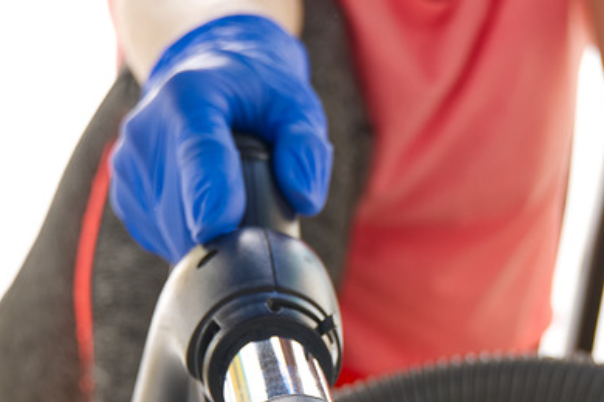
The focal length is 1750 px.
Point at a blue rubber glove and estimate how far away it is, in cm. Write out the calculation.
Location: (202, 124)
Endpoints: (133, 235), (295, 37)
Span in the image = sqrt((295 - 133)^2 + (235 - 37)^2) = 256 px
Actual span ≈ 11.7 cm
Depth = focal length * actual span / span in the image = 1750 * 11.7 / 256 = 80.0 cm
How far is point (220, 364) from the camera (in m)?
0.70
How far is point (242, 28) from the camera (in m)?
0.85
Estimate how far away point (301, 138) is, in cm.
78.3
